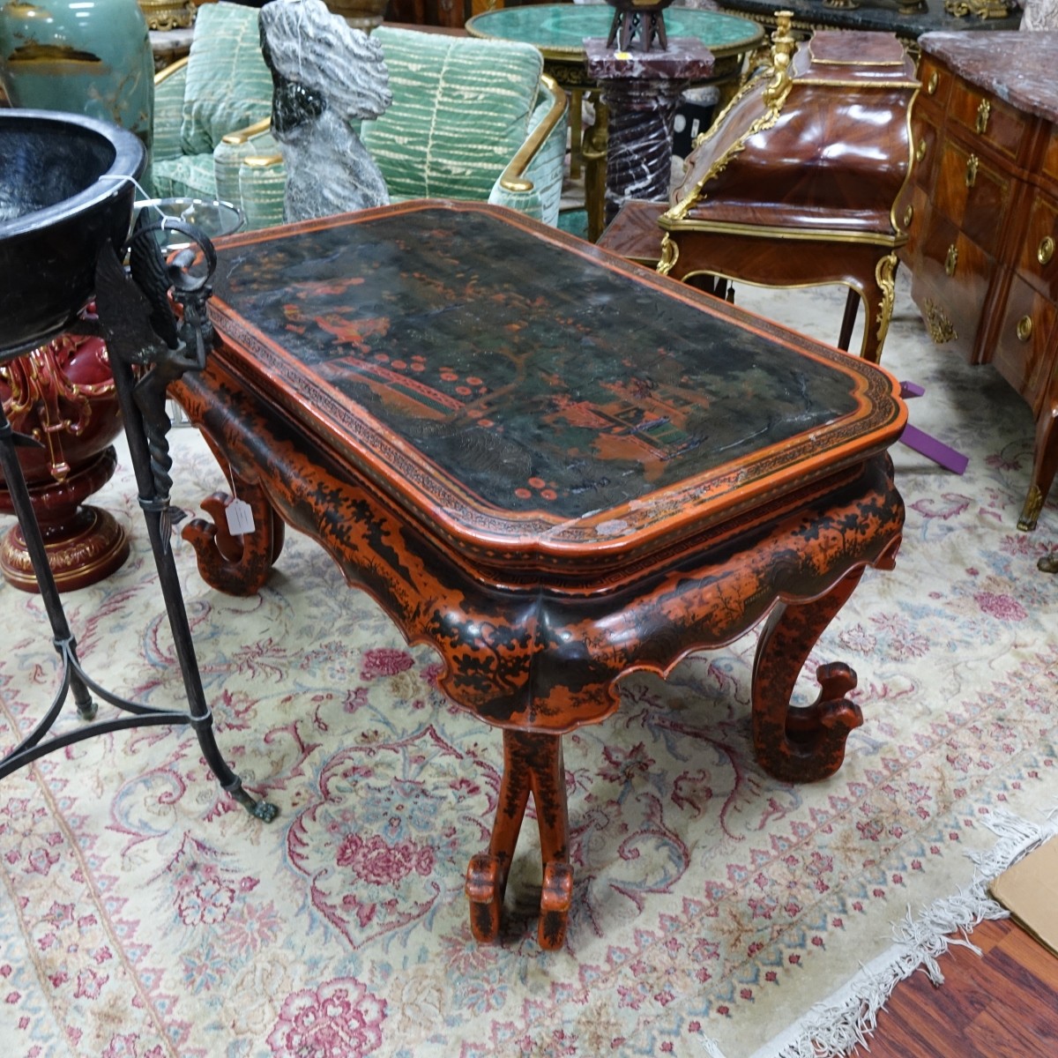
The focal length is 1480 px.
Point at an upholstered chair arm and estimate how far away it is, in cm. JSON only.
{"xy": [538, 160], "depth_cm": 303.2}
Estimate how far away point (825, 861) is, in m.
2.050
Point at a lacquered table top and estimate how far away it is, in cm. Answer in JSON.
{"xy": [533, 376], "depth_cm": 191.2}
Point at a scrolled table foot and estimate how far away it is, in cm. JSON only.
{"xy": [776, 681], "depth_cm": 204.4}
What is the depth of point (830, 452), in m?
1.776
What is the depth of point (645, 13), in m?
3.300
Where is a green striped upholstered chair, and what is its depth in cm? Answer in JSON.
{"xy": [443, 130], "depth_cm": 316.0}
